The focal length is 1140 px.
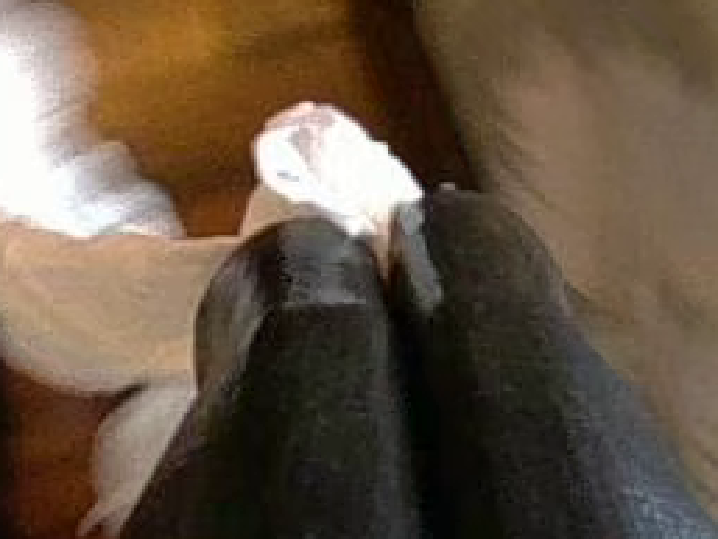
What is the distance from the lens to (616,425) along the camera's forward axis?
67 mm

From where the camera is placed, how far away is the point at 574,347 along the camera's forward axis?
73mm

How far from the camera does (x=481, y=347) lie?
0.071m

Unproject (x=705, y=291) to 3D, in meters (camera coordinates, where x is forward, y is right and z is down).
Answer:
(0.317, 0.097, 0.006)

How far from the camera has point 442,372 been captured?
0.070 m

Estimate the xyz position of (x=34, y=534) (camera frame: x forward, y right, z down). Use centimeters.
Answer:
(67.3, -19.0, 15.4)

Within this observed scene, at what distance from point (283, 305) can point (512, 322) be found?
15mm

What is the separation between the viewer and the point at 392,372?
0.230 feet

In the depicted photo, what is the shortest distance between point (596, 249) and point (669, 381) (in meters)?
0.047

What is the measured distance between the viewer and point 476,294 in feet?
0.251

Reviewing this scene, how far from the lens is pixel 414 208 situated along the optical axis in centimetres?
9.4

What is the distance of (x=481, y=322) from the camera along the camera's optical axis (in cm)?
7.3

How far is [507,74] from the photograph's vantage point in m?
0.389

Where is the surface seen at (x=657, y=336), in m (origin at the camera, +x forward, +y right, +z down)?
(0.351, 0.092, 0.020)
